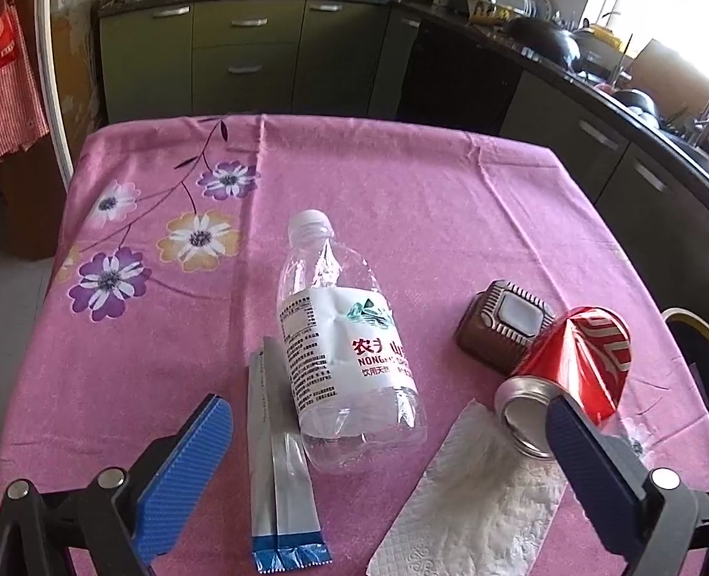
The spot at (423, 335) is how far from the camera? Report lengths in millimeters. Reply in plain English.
From where the picture was taken, the spot at (423, 335) is about 266 mm away.
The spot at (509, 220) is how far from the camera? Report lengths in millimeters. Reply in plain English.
From where the picture was taken, the spot at (509, 220) is about 383 mm away.
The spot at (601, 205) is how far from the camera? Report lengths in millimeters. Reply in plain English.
From where the picture was taken, the spot at (601, 205) is about 779 mm away.
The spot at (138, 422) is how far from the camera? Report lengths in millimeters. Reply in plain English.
From where the picture was taken, the spot at (138, 422) is about 192 mm away.
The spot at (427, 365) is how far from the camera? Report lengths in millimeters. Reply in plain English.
From where the picture was taken, the spot at (427, 365) is about 250 mm away.
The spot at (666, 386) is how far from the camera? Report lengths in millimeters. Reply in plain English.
From where the picture was taken, the spot at (666, 386) is about 262 mm away.
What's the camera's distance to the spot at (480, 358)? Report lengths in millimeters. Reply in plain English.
Along the camera's viewing axis, the spot at (480, 358) is 257 mm out.
